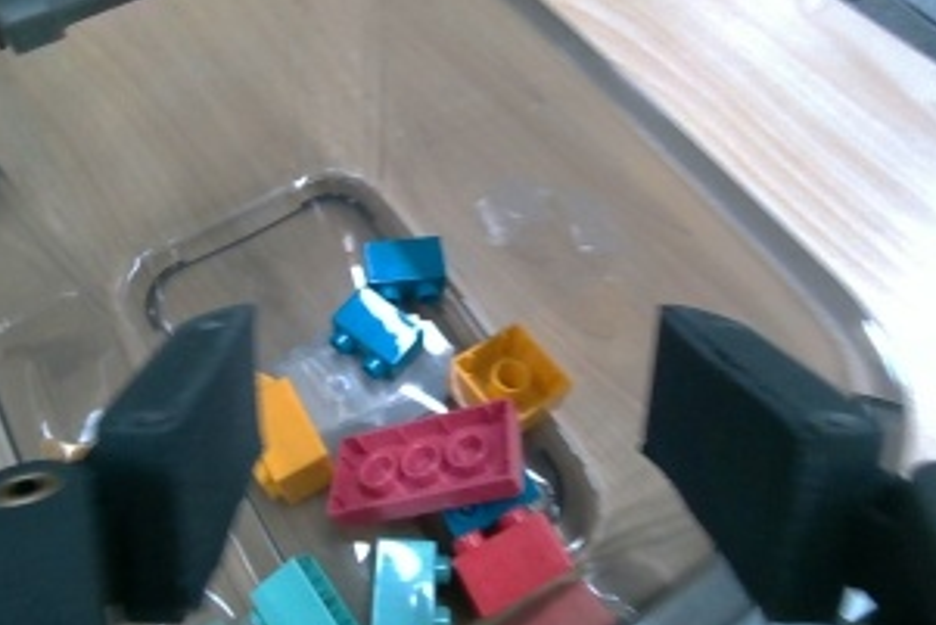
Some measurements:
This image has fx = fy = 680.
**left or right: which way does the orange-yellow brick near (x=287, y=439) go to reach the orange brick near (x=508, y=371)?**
right

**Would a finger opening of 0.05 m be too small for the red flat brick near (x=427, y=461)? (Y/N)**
N

